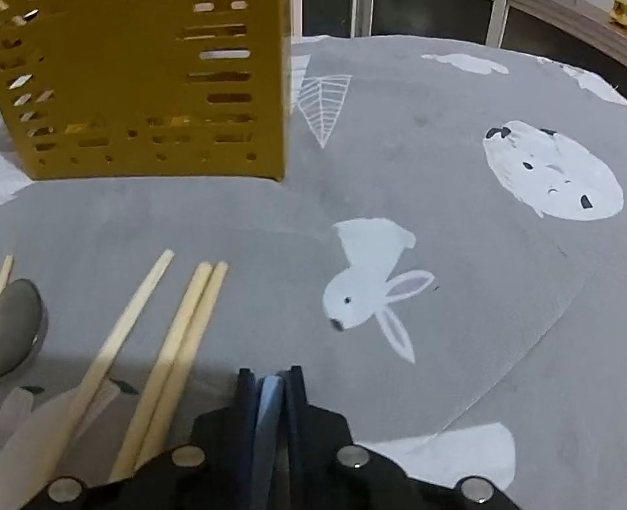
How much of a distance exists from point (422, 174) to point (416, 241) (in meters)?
0.048

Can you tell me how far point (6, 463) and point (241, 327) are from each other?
0.327 feet

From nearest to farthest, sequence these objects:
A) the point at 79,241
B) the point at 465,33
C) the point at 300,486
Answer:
the point at 300,486, the point at 79,241, the point at 465,33

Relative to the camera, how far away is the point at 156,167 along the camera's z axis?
0.189 meters

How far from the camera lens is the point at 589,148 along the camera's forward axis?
9.52 inches

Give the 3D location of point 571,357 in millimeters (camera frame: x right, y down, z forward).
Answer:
(105, 39, 135)

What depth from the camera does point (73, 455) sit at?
0.101m

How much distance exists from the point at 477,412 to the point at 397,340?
3.9 centimetres

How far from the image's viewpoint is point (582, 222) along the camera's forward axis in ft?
0.611

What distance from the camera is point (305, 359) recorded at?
0.132 metres

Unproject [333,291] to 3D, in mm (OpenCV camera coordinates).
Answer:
(7, 13, 150)

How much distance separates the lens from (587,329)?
14.4 cm

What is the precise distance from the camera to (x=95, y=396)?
115 mm

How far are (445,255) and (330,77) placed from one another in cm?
15.7

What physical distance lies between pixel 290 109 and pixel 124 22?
11.7 cm

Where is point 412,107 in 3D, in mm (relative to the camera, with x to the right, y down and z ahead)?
(64, -93, 240)

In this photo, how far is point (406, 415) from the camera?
0.121m

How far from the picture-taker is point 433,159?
0.207 m

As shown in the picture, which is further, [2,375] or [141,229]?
[141,229]

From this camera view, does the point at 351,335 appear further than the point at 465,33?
No

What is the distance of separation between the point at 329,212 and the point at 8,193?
0.179 m

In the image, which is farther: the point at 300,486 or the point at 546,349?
the point at 546,349

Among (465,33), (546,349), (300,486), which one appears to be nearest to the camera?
(300,486)
